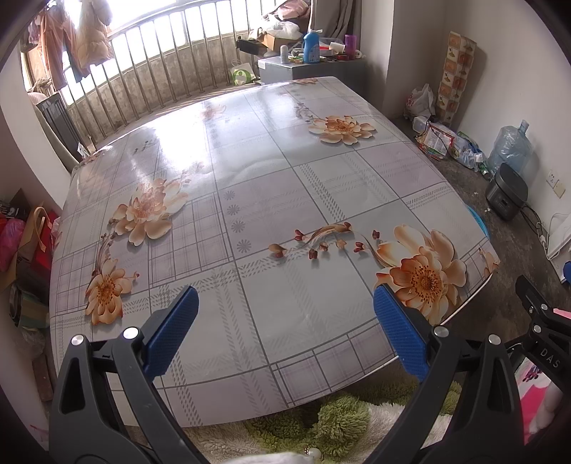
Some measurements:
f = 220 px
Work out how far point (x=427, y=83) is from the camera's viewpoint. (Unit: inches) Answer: The depth is 43.8 inches.
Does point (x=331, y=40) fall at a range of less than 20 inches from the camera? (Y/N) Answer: N
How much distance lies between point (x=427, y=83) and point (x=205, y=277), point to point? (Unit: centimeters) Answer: 182.1 centimeters or so.
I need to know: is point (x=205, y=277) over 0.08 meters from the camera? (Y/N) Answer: Y
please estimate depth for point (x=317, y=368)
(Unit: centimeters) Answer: Roughly 14.0 centimeters from the viewpoint.
